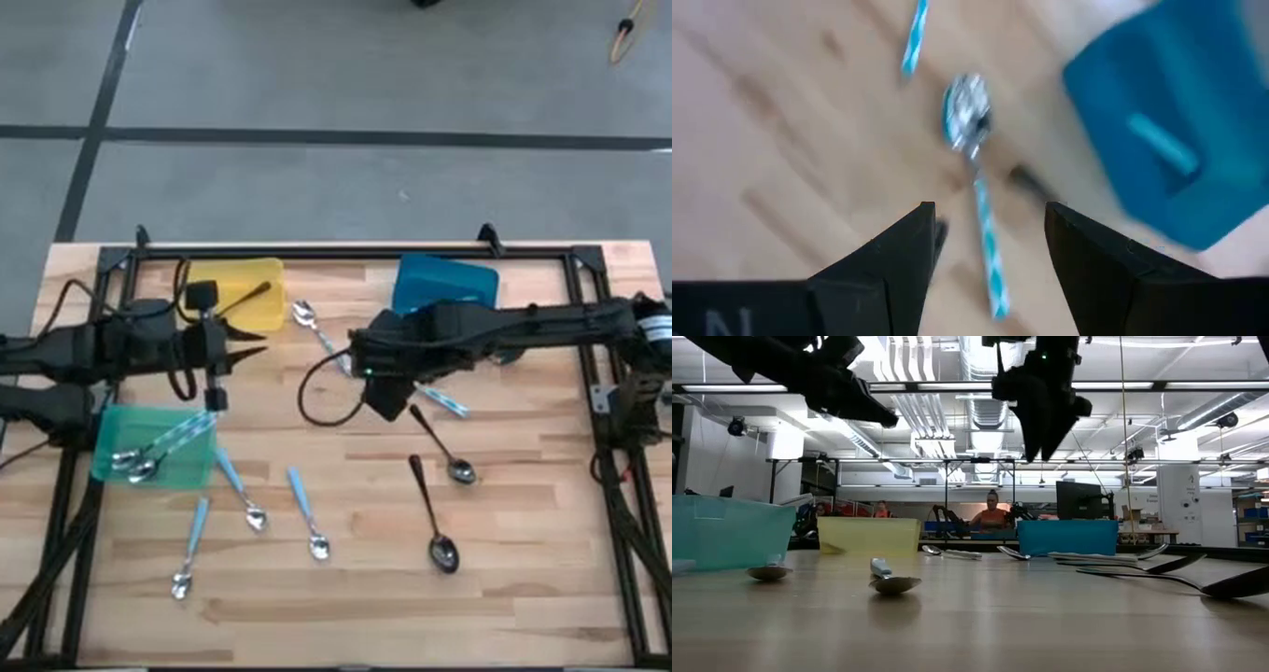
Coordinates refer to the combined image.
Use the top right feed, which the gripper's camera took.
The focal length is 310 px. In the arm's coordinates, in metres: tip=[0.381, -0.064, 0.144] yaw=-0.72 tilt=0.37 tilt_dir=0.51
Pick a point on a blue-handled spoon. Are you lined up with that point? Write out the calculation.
Blue-handled spoon: at (972, 159)
Going straight down, the gripper lands at: (958, 186)
Gap right in the image ~ 0.013 m
Gap up in the image ~ 0.023 m
Image right, in the arm's axes = (cos(yaw), sin(yaw)) = (cos(-0.72), sin(-0.72)) = (0.752, -0.659)
Image up, in the arm's axes = (-sin(yaw), cos(yaw)) = (0.659, 0.752)
Move = gap right * image right + gap up * image up = 0.013 * (0.752, -0.659) + 0.023 * (0.659, 0.752) = (0.025, 0.009) m
Goal = tip + move = (0.381, -0.064) + (0.025, 0.009) = (0.406, -0.055) m
Distance to move = sqrt(0.025**2 + 0.009**2) = 0.027 m
Lined up (within 0.02 m)? 0.027 >= 0.02, so no
